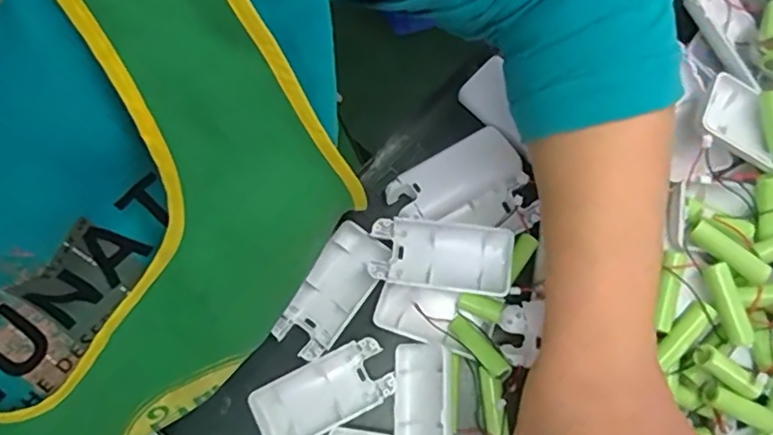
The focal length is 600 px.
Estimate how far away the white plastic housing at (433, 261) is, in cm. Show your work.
Endpoints: (370, 235), (512, 252)
True size ≈ 9.7 cm
Size in pixels = √((512 - 370)² + (252 - 235)²) = 143 px
Depth = focal length × true size / size in pixels = 600 × 9.7 / 143 = 40.7 cm
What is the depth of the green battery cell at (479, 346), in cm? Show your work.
Endpoints: (453, 318), (507, 375)
True size ≈ 5.1 cm
Size in pixels = √((507 - 453)² + (375 - 318)²) = 79 px
Depth = focal length × true size / size in pixels = 600 × 5.1 / 79 = 38.7 cm
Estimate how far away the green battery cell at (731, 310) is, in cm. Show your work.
Endpoints: (712, 264), (745, 347)
True size ≈ 5.3 cm
Size in pixels = √((745 - 712)² + (347 - 264)²) = 89 px
Depth = focal length × true size / size in pixels = 600 × 5.3 / 89 = 35.7 cm
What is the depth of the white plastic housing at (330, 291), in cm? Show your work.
Endpoints: (375, 239), (297, 356)
True size ≈ 9.8 cm
Size in pixels = √((375 - 297)² + (356 - 239)²) = 141 px
Depth = focal length × true size / size in pixels = 600 × 9.8 / 141 = 41.7 cm
